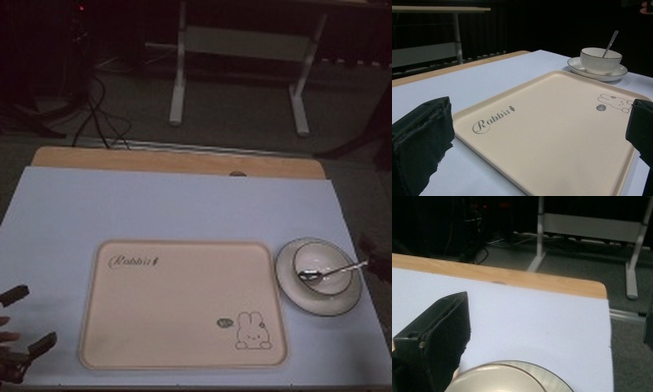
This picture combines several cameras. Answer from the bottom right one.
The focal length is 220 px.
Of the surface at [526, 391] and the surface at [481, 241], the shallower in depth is the surface at [526, 391].
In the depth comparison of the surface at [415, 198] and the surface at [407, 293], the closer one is the surface at [407, 293].
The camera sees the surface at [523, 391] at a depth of 224 mm.
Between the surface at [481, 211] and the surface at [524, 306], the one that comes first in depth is the surface at [524, 306].
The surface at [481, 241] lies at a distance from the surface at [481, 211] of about 285 mm.
